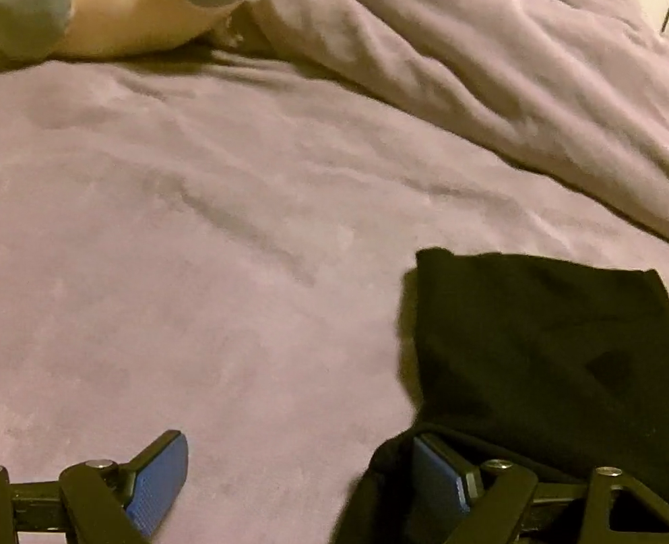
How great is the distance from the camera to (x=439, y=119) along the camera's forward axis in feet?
1.536

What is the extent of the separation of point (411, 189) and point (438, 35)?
0.225 m

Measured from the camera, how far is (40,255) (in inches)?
8.98

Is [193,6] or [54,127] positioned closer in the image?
[54,127]

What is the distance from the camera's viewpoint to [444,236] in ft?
1.031

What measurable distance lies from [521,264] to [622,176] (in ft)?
0.714

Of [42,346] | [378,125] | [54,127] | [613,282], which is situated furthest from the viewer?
[378,125]

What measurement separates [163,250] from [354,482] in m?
0.152

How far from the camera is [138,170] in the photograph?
300mm

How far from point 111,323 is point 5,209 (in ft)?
0.396

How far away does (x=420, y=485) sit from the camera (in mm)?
128

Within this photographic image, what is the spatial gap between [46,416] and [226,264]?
119 millimetres

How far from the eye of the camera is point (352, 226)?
0.993 feet

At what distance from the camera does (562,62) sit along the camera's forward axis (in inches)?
17.42

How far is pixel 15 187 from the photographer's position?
0.267m

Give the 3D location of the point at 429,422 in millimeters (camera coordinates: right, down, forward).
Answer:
(36, 55, 179)

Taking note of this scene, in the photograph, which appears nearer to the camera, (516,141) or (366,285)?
(366,285)

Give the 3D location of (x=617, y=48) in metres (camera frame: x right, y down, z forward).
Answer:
(0.313, -0.251, 0.454)

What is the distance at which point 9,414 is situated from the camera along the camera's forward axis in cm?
15.8

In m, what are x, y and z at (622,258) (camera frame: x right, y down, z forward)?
(0.229, -0.015, 0.356)

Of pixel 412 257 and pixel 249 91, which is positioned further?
pixel 249 91

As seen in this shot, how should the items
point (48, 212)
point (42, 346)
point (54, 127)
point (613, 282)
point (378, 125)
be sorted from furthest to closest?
point (378, 125)
point (54, 127)
point (613, 282)
point (48, 212)
point (42, 346)

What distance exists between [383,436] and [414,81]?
38.3cm
